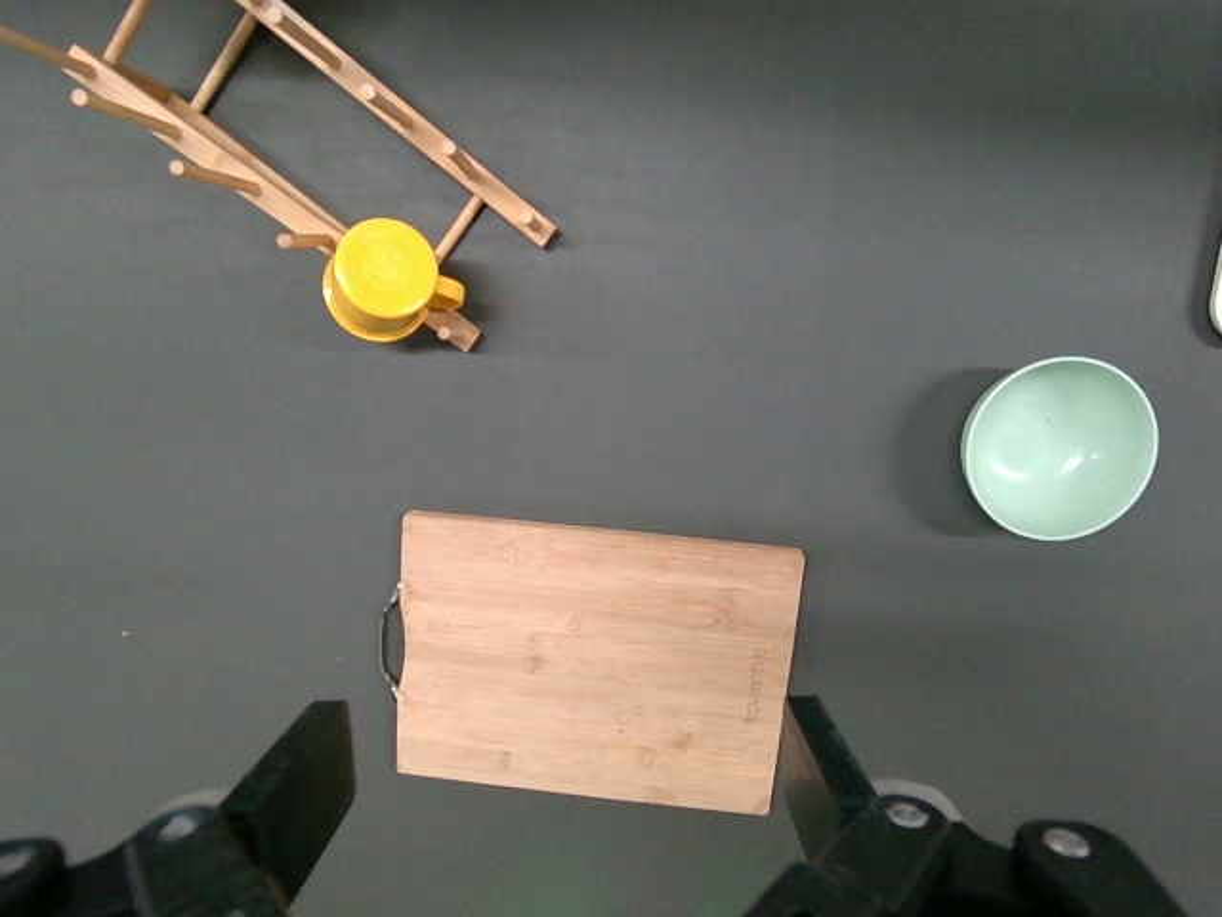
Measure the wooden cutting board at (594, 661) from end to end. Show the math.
Actual size ~ 32.3 cm
Endpoints: (406, 642), (786, 682)
Size in the image = sqrt((786 - 406)**2 + (682 - 642)**2) = 382 px
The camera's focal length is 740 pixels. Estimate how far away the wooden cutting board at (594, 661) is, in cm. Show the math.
Distance = focal length * actual size / size in the image = 740 * 32.3 / 382 = 62.6 cm
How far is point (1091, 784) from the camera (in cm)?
62.7
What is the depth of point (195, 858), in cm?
9.7
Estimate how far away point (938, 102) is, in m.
0.542
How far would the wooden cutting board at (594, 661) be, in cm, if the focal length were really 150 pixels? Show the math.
Distance = focal length * actual size / size in the image = 150 * 32.3 / 382 = 12.7 cm
